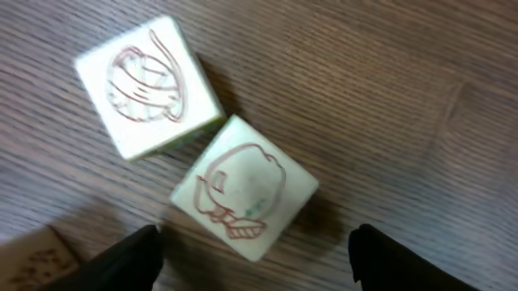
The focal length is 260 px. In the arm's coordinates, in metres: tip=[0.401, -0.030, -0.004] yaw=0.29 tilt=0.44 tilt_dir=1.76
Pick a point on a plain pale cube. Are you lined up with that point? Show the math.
Plain pale cube: at (244, 192)
Spot straight below the gripper: (256, 238)
Gap right in the picture ≈ -0.005 m
Gap up in the picture ≈ 0.022 m
Picture right, in the arm's axes = (cos(yaw), sin(yaw)) = (cos(0.29), sin(0.29)) = (0.958, 0.286)
Picture up, in the arm's axes = (-sin(yaw), cos(yaw)) = (-0.286, 0.958)
Move = gap right × picture right + gap up × picture up = -0.005 × (0.958, 0.286) + 0.022 × (-0.286, 0.958) = (-0.011, 0.020) m
New position = tip + move = (0.401, -0.030) + (-0.011, 0.020) = (0.390, -0.010) m
Length of the move = √((-0.011)² + 0.020²) = 0.023 m
Lined up (within 0.02 m)? 0.023 ≥ 0.02, so no
